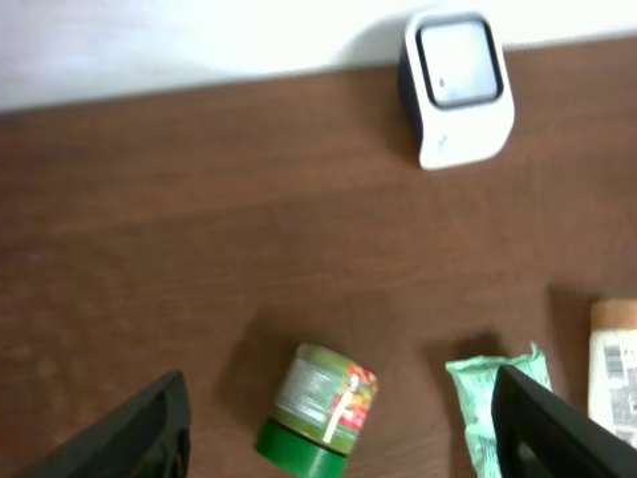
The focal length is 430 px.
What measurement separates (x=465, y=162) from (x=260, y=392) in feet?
0.961

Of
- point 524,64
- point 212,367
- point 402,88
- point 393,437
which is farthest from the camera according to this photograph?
point 524,64

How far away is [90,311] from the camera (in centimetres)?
38.8

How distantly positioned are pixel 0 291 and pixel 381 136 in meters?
0.384

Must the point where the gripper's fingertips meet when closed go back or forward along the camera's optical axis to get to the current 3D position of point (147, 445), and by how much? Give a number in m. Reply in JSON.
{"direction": "back", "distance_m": 0.017}

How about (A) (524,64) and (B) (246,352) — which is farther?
(A) (524,64)

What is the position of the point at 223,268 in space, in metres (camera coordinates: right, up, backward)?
(-0.086, -0.027, -0.400)

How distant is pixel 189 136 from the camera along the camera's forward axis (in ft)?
1.481

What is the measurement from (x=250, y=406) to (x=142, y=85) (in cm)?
34.3

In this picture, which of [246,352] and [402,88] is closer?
[246,352]

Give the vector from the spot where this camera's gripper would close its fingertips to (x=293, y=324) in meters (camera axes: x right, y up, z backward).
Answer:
(-0.026, -0.041, -0.285)

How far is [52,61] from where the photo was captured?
41.8 cm

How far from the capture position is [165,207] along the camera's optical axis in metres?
0.423

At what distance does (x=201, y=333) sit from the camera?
1.243 ft

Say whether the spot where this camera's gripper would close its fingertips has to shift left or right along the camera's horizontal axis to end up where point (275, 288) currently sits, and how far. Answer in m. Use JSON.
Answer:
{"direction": "left", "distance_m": 0.043}

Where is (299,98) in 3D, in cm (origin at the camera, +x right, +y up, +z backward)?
(-2.0, 15.1, -46.6)

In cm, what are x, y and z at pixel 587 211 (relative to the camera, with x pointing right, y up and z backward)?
(26.9, 2.7, -41.5)

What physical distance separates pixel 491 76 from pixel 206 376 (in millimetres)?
366

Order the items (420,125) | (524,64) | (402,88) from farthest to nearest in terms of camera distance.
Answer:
(524,64), (402,88), (420,125)

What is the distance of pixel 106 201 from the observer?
16.79 inches

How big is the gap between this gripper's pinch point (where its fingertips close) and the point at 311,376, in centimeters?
22.0

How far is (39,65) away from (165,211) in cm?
18.1

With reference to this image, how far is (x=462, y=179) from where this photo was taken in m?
0.429

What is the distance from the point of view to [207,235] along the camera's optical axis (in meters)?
0.412

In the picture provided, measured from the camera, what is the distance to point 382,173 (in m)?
0.433

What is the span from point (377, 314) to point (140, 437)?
1.049 feet

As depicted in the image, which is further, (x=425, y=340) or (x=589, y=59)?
(x=589, y=59)
